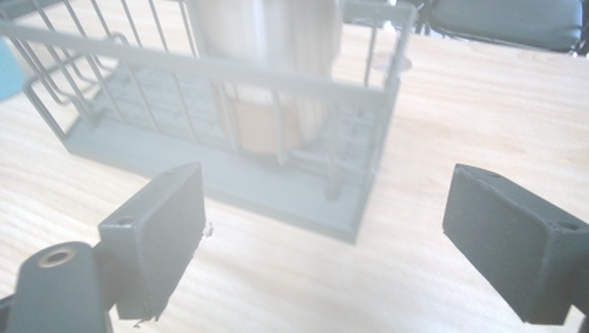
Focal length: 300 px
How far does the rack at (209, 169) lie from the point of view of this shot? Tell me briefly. 20.0 cm.
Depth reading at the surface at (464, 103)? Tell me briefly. About 27.4 cm from the camera.
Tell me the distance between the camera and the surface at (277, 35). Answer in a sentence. I'd say 11.6 cm.
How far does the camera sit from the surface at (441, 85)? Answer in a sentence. I'd estimate 29.5 cm.
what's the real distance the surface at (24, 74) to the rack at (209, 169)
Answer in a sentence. The distance is about 26.9 cm.
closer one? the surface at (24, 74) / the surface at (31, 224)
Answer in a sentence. I'd say the surface at (31, 224).
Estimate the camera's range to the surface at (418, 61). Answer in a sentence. I'd estimate 33.0 cm.
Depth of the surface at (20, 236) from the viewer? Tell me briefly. 18.6 cm.
